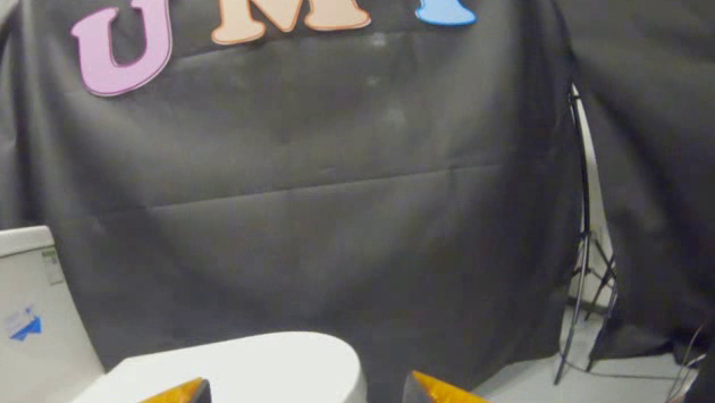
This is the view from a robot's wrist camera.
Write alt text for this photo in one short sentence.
A gripper's view of a smooth white object in front of a dark curtain with colorful letters on it.
Please report the distance between the lens and the point at (217, 269). (Unit: centimetres) Just the number.
74.9
Of the point at (439, 276) and the spot at (587, 274), which lies nearer to the camera?
point at (439, 276)
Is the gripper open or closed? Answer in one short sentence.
The gripper is open, with a wide gap between its two fingers.
Taking 200 cm as the threshold, is the point at (484, 228) beyond it from the camera? Write 1 for yes and 0 for no.
0
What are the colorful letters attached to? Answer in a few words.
The dark curtain
